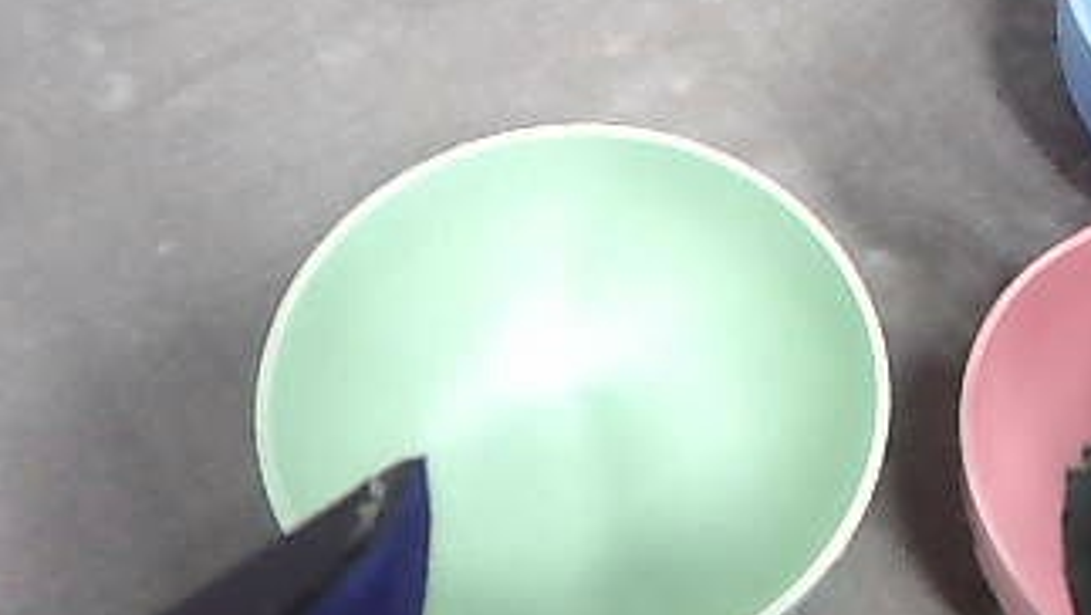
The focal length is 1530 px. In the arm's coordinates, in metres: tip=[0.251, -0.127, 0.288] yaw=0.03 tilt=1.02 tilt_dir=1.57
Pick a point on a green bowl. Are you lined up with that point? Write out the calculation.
Green bowl: at (575, 400)
Where the gripper would land if lowered straight down: below the image
Offset right in the image ≈ -0.039 m
Offset up in the image ≈ 0.161 m
Image right, in the arm's axes = (cos(yaw), sin(yaw)) = (cos(0.03), sin(0.03)) = (1.000, 0.030)
Image up, in the arm's axes = (-sin(yaw), cos(yaw)) = (-0.030, 1.000)
Move = offset right × image right + offset up × image up = -0.039 × (1.000, 0.030) + 0.161 × (-0.030, 1.000) = (-0.044, 0.160) m
Goal = tip + move = (0.251, -0.127) + (-0.044, 0.160) = (0.207, 0.033) m
Distance to move = √((-0.044)² + 0.160²) = 0.166 m
Lined up (within 0.02 m)? 0.166 ≥ 0.02, so no
